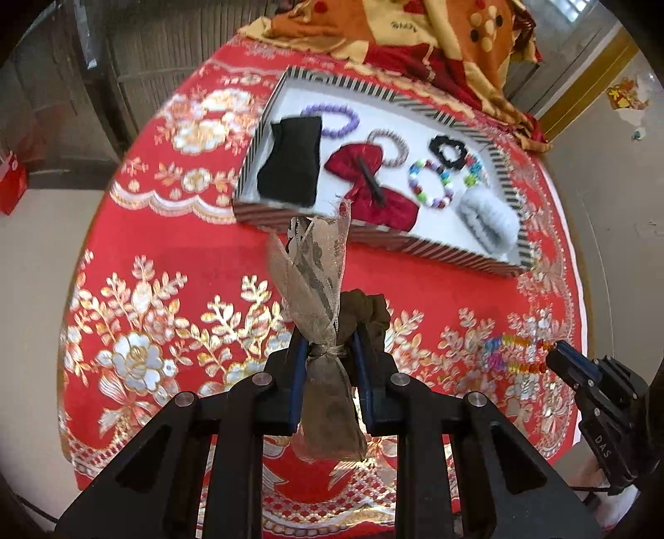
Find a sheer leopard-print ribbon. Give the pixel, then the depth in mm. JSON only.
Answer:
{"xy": [315, 257], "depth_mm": 107}

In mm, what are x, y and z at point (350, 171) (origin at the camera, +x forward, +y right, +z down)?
(237, 21, -98)

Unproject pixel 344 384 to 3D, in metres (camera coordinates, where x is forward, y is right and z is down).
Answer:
(0.100, 0.007, 0.048)

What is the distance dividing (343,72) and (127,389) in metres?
0.51

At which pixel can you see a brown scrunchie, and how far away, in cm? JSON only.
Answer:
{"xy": [365, 309], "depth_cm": 12.8}

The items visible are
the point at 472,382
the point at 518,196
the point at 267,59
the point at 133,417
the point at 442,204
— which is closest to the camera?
the point at 133,417

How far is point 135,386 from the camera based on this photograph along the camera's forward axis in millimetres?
147

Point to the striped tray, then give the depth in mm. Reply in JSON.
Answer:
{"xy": [374, 241], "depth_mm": 216}

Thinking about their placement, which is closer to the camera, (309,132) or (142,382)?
(142,382)

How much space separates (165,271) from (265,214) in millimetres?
98

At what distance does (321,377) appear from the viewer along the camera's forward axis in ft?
0.33

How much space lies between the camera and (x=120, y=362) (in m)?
0.15

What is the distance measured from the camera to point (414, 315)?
22.2 cm

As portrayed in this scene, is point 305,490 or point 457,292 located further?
point 457,292

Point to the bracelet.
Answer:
[515,353]

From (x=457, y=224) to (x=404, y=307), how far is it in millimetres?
128

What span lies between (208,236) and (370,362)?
17.4 centimetres

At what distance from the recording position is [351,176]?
23.8 centimetres

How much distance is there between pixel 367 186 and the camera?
232 millimetres

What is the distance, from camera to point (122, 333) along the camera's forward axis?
0.16 metres

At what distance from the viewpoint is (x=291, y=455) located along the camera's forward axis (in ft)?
0.53
